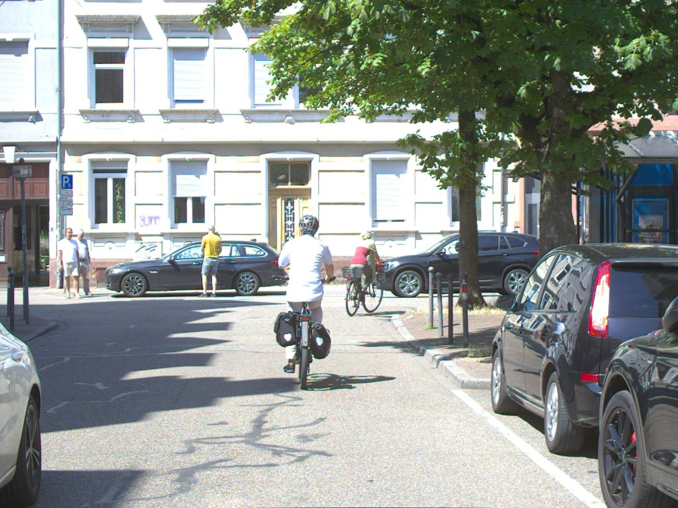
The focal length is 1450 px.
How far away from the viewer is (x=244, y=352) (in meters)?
20.3

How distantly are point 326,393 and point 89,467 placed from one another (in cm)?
539

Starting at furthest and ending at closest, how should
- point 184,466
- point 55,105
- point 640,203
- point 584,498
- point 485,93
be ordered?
point 55,105
point 640,203
point 485,93
point 184,466
point 584,498

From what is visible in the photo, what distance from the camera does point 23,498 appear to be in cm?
812

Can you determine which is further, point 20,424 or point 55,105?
point 55,105

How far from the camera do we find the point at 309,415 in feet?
42.9

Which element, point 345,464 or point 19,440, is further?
point 345,464

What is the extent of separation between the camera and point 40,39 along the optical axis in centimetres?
4328

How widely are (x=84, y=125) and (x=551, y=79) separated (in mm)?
27532

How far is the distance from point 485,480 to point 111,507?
2.54 metres

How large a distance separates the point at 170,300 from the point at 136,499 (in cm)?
2605

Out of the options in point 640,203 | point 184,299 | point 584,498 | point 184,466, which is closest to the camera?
point 584,498

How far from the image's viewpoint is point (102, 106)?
43.3 m

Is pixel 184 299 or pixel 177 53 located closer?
pixel 184 299

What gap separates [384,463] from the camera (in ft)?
33.6

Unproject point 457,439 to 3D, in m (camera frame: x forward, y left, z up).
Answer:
(11.64, -0.95, -1.48)

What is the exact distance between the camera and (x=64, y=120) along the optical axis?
142 ft

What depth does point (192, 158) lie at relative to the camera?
43492 mm

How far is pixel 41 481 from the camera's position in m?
8.36

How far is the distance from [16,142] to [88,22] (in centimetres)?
413

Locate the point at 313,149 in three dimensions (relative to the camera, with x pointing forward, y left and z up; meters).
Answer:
(43.55, 0.77, 3.12)

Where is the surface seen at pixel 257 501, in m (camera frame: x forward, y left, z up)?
(8.67, 0.49, -1.47)

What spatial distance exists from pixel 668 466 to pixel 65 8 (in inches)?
1507
